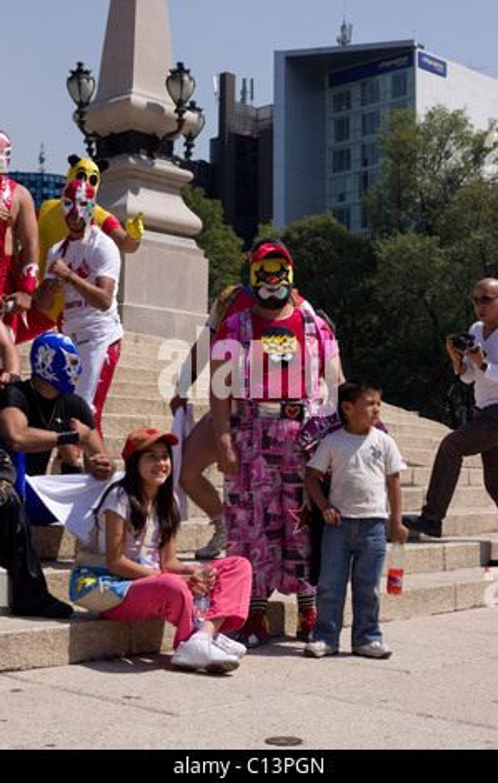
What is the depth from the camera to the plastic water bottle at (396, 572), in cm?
534.8
